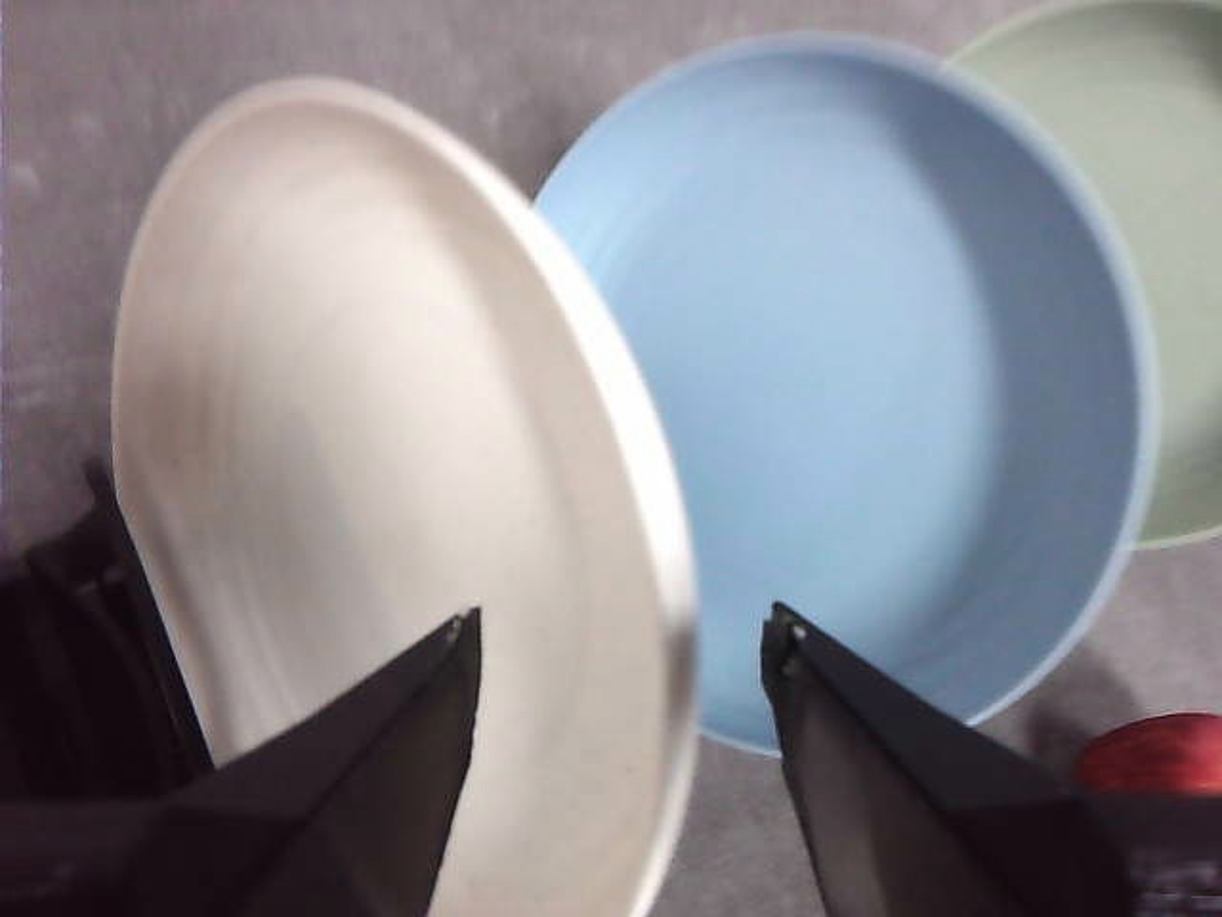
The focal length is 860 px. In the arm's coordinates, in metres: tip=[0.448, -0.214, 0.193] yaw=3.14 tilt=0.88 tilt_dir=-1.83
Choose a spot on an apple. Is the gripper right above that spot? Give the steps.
Apple: pixel (1169, 753)
Spot straight below the gripper: (560, 696)
Gap right in the picture ≈ 0.247 m
Gap up in the picture ≈ 0.012 m, after correcting for the viewing angle (in raw pixels, the point is below the landing spot)
Picture right, in the arm's axes = (cos(yaw), sin(yaw)) = (cos(3.14), sin(3.14)) = (-1.000, 0.002)
Picture up, in the arm's axes = (-sin(yaw), cos(yaw)) = (-0.002, -1.000)
Move = gap right · picture right + gap up · picture up = 0.247 · (-1.000, 0.002) + 0.012 · (-0.002, -1.000) = (-0.247, -0.012) m
Goal = tip + move = (0.448, -0.214) + (-0.247, -0.012) = (0.201, -0.226) m
Distance to move = √((-0.247)² + (-0.012)²) = 0.247 m
Lined up (within 0.02 m)? 0.247 ≥ 0.02, so no
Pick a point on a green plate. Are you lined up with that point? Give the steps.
Green plate: pixel (1117, 77)
Spot straight below the gripper: (560, 696)
Gap right in the picture ≈ 0.201 m
Gap up in the picture ≈ 0.234 m
Picture right, in the arm's axes = (cos(yaw), sin(yaw)) = (cos(3.14), sin(3.14)) = (-1.000, 0.002)
Picture up, in the arm's axes = (-sin(yaw), cos(yaw)) = (-0.002, -1.000)
Move = gap right · picture right + gap up · picture up = 0.201 · (-1.000, 0.002) + 0.234 · (-0.002, -1.000) = (-0.201, -0.234) m
Goal = tip + move = (0.448, -0.214) + (-0.201, -0.234) = (0.247, -0.448) m
Distance to move = √((-0.201)² + (-0.234)²) = 0.308 m
Lined up (within 0.02 m)? 0.308 ≥ 0.02, so no
